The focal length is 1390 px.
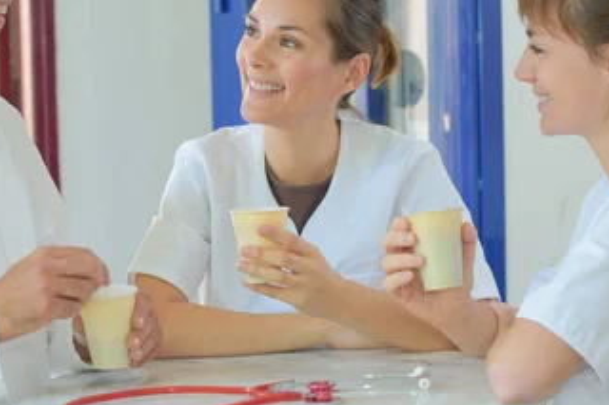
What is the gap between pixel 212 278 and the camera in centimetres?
241

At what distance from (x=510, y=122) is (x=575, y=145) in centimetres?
25

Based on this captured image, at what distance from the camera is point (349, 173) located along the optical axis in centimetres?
241

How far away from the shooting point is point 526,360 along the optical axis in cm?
174

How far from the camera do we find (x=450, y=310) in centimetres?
202

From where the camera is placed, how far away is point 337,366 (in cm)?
205

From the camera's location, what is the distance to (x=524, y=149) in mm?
3199

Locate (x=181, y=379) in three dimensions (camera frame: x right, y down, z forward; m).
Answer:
(-0.17, 0.25, 1.97)

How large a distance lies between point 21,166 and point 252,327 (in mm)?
449

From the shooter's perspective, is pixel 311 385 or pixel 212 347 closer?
pixel 311 385

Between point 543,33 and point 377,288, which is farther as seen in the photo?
point 377,288

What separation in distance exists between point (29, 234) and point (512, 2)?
1.46 meters

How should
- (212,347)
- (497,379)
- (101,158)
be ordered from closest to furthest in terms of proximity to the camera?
(497,379) < (212,347) < (101,158)

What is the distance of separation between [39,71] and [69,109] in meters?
0.14

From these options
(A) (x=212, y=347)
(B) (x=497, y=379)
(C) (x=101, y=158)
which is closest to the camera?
(B) (x=497, y=379)

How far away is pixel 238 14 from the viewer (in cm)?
374

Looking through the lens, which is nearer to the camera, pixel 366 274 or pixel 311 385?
pixel 311 385

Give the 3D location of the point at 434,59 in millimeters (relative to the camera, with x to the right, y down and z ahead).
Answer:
(298, -327, 3198)

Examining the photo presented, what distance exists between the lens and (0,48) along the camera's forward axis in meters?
3.68

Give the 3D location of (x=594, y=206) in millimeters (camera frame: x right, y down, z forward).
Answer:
(438, 5, 2128)

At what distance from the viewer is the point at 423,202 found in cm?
240

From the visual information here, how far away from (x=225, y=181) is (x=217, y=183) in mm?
18

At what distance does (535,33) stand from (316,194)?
0.58 metres
